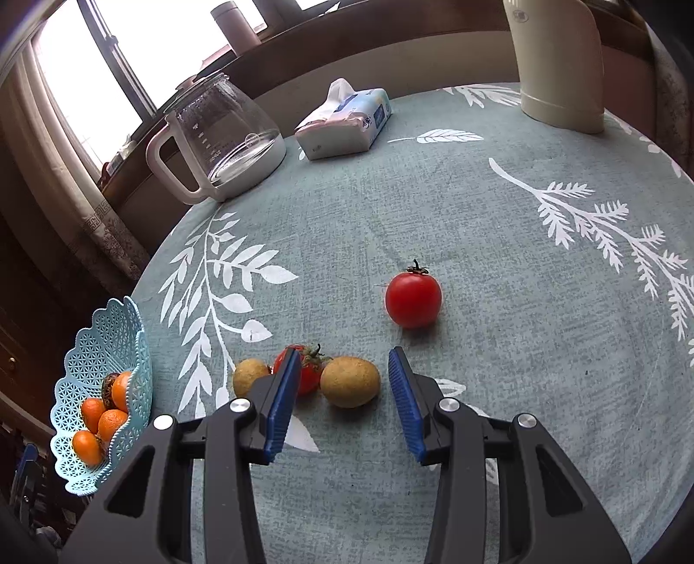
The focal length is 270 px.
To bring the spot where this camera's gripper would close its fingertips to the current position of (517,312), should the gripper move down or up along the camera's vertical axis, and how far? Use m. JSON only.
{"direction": "up", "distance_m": 0.023}

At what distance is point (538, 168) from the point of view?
0.165 m

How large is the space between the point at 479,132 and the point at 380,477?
1.011ft

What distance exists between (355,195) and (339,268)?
3.13 inches

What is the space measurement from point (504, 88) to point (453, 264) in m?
0.389

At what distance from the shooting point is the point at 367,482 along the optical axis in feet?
0.323

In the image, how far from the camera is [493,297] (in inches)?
5.05

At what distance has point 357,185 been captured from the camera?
0.234 m

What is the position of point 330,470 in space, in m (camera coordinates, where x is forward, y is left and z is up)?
(0.108, 0.007, -0.090)

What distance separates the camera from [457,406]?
0.077 meters

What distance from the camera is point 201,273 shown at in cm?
25.9

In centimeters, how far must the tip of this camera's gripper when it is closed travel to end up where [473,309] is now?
7.1

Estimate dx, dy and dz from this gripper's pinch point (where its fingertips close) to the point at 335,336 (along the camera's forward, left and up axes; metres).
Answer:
(0.025, 0.007, 0.007)

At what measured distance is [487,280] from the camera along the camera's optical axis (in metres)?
0.136

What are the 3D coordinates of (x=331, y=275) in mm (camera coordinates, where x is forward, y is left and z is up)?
(184, 9, 7)

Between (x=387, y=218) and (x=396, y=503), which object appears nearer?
(x=396, y=503)

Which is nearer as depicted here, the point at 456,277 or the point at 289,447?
the point at 289,447

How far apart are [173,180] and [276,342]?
11.94 inches

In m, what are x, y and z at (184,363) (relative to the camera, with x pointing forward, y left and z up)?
(0.192, 0.137, -0.066)

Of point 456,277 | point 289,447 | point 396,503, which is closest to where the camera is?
point 396,503

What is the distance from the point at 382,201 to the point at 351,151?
0.413 feet

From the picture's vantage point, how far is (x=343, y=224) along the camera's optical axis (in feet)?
0.689

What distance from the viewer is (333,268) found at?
0.615 ft

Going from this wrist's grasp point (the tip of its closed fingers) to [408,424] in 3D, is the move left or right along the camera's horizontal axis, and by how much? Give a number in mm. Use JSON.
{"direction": "right", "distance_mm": 20}

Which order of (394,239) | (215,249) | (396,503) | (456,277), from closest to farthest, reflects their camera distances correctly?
(396,503) < (456,277) < (394,239) < (215,249)

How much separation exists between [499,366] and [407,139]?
25.7 cm
